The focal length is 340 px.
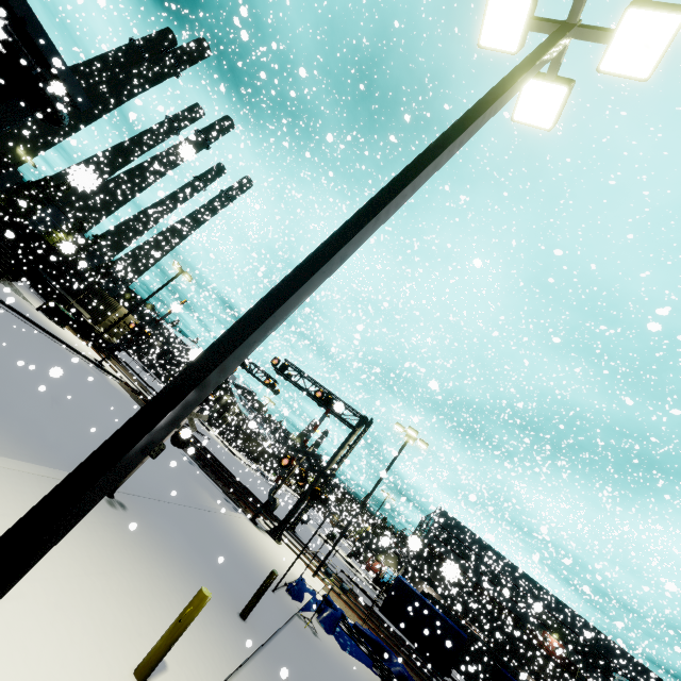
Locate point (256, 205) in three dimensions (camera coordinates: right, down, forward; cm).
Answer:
(-249, -401, 1015)

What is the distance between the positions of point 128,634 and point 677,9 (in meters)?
10.9

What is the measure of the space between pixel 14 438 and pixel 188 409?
8.69 meters

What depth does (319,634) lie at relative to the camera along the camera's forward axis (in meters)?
12.0

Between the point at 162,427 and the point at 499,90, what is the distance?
4739 mm

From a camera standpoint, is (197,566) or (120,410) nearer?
(197,566)

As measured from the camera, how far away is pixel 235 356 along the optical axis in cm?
236

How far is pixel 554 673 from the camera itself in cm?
4562

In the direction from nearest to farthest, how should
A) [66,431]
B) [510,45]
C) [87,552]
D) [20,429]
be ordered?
[510,45] → [87,552] → [20,429] → [66,431]

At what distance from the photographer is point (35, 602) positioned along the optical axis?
425 centimetres

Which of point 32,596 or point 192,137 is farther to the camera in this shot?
point 192,137

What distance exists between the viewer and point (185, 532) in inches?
394

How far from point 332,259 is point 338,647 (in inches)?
604

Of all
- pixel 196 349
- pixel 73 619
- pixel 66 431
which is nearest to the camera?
pixel 196 349

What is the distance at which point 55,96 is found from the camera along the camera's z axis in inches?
700

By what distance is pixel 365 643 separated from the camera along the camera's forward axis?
14.4 m

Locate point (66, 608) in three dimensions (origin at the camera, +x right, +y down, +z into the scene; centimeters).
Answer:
(-367, 358, 455)

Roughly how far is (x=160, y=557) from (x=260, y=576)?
18.2ft

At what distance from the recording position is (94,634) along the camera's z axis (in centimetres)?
453

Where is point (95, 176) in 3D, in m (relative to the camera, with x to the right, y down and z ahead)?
(-1.16, -0.78, 1.61)

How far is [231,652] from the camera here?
662 cm

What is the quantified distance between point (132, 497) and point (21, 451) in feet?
9.34

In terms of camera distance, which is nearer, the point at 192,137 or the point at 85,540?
the point at 85,540
